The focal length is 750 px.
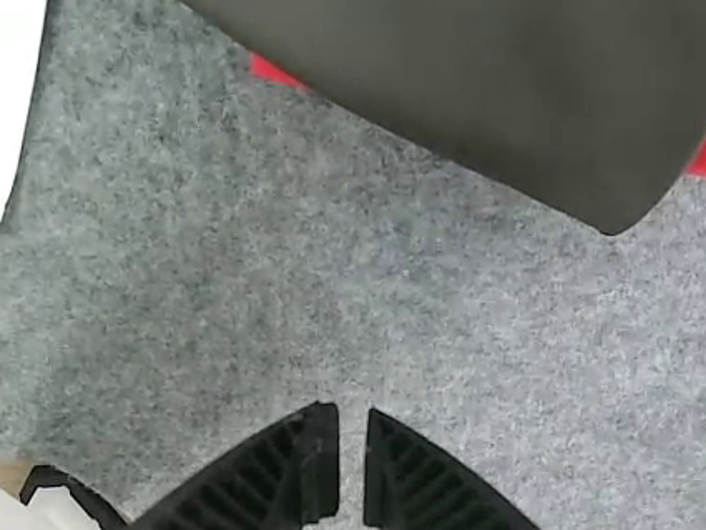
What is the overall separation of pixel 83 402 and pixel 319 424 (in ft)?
0.486

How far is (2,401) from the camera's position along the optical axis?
9.66 inches

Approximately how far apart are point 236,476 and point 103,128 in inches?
5.76

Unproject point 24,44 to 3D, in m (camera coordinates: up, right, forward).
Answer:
(0.061, -0.092, 0.216)

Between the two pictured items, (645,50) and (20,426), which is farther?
(20,426)

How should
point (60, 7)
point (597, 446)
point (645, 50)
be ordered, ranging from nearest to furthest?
1. point (645, 50)
2. point (60, 7)
3. point (597, 446)

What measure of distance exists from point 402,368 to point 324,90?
115 millimetres

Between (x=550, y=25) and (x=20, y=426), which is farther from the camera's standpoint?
(x=20, y=426)

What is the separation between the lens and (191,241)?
236mm

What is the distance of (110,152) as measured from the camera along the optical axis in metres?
0.227

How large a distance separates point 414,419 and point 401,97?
0.132 metres

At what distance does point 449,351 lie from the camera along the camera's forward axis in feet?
0.842

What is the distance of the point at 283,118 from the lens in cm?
22.9

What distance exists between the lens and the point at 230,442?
10.18 inches

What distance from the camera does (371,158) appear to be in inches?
9.25

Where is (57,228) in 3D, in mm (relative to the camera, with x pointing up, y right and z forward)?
(11, -89, 231)

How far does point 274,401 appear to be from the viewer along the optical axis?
10.03 inches

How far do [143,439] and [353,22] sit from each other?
15.9 cm

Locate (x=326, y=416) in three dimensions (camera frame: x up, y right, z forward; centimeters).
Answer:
(-2.7, -0.5, 13.1)

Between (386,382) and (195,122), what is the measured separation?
10.6 cm

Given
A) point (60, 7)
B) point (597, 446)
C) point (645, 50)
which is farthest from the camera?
point (597, 446)

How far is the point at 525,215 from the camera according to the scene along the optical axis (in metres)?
0.246

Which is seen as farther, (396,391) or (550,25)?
(396,391)
